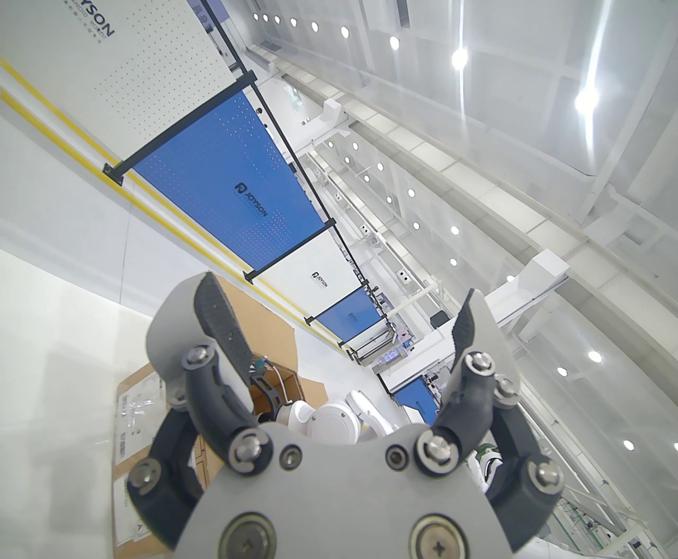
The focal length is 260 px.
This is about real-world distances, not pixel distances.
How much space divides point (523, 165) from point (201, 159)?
15.658 feet

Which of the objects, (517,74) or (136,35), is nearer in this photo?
(136,35)

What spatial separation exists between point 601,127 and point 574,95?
0.53 m

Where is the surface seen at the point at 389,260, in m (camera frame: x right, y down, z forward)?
(1.333, -0.578, 7.434)

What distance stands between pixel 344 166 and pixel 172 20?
690.1 centimetres

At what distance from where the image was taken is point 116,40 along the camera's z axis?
1231 mm

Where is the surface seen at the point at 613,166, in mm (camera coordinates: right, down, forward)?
(3266, -1382, 2780)

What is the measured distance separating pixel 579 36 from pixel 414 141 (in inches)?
141.82

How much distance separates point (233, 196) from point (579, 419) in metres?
8.32

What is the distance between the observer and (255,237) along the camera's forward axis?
253.8 cm

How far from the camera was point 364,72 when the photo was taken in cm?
601.4

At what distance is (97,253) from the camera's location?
1223 mm

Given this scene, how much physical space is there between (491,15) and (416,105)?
241.1 centimetres

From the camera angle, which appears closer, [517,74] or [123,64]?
[123,64]

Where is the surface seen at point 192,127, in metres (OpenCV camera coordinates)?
(-1.060, -1.061, 1.699)

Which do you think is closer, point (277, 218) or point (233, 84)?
point (233, 84)

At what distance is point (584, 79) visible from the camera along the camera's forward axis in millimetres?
2625

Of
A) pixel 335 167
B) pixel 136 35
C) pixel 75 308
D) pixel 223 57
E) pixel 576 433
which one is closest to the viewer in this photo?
pixel 75 308

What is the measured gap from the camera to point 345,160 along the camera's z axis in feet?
25.57

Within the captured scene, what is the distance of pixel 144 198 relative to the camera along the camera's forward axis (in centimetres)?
181.6

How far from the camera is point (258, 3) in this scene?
6.85m

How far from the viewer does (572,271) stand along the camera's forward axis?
142.25 inches

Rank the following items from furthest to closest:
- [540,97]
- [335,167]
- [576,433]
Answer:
[335,167] > [576,433] > [540,97]
